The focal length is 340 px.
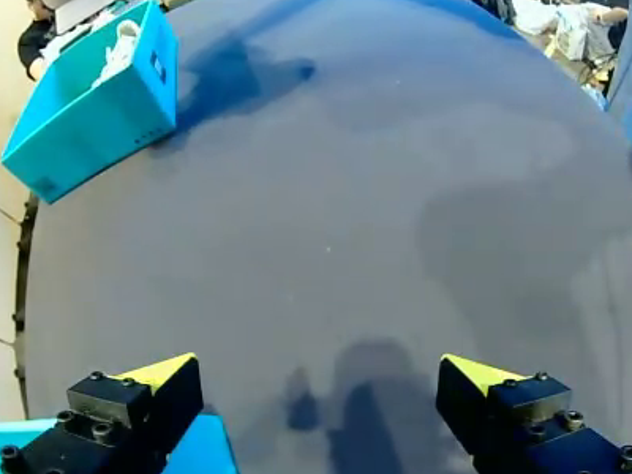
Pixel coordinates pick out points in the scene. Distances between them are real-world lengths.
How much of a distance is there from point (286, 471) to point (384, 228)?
0.25 m

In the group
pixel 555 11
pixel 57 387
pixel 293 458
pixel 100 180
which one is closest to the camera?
pixel 293 458

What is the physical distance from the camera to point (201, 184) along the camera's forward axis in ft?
1.34

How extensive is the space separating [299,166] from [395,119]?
0.456ft

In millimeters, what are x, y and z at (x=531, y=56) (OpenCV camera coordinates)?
(372, -313, 427)

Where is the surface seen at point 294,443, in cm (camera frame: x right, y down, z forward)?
(-1.9, 18.2, 25.5)

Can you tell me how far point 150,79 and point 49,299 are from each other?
36.3 cm

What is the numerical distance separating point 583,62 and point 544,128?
83.90 inches

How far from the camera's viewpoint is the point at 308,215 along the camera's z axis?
35.7 centimetres

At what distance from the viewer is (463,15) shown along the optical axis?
50.9cm

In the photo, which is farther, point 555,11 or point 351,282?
point 555,11

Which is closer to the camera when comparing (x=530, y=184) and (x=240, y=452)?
(x=240, y=452)

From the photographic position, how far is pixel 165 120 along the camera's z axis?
45.1 centimetres

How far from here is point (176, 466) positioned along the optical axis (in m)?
0.18

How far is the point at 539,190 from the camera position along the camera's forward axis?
319mm

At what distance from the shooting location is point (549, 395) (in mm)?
61

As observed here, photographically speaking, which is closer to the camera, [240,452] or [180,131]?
[240,452]

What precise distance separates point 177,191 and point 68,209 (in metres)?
0.24

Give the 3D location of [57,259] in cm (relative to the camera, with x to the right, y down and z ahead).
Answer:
(-40.5, 3.7, 40.9)

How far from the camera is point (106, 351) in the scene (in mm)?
325

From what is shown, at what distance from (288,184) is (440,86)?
0.26 metres

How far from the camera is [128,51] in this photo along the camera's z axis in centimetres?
47.1

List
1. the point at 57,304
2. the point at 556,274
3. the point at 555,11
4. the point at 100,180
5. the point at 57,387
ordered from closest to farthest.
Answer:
1. the point at 556,274
2. the point at 57,387
3. the point at 57,304
4. the point at 100,180
5. the point at 555,11
